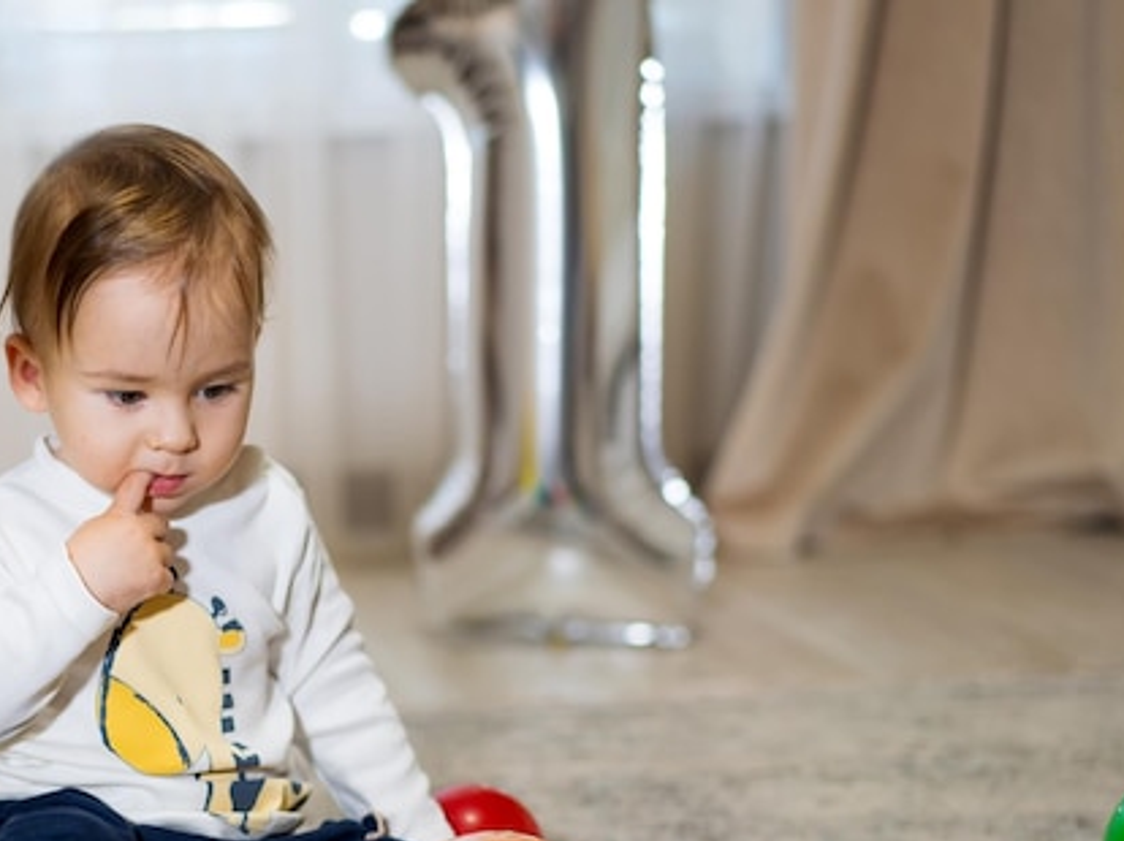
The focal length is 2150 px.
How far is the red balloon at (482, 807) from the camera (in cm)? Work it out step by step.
Edge pixels: (437, 796), (541, 835)
Actual span ≈ 8.0 cm
Span in the image = √((541 − 437)² + (835 − 796)²) = 111 px
Depth = focal length × actual span / span in the image = 2150 × 8.0 / 111 = 155.0 cm
